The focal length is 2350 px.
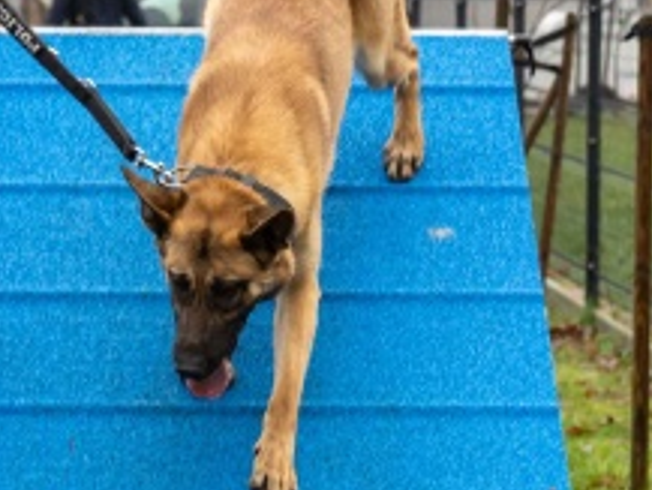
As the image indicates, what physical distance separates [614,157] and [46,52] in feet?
31.7

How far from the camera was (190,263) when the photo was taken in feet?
18.2

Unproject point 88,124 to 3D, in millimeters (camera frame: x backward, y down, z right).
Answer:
(-6972, -358, -706)

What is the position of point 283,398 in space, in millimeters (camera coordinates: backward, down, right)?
(-5740, 374, -103)

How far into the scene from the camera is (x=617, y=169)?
14.4 meters

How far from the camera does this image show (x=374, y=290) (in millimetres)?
6434

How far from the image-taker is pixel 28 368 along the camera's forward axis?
6121mm

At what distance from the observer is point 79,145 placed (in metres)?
6.89

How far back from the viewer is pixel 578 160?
1514 centimetres

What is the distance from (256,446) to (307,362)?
27 centimetres

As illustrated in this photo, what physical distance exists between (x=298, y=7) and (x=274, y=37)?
289mm

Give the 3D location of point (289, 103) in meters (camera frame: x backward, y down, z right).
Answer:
(-6.26, -0.38, -0.10)

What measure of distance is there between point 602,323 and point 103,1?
525 centimetres

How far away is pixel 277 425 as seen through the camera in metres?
5.73

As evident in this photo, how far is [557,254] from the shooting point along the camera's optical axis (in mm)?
15738

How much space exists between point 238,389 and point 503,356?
2.29 feet

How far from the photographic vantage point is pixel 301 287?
589 cm

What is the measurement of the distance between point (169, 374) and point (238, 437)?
0.28 metres
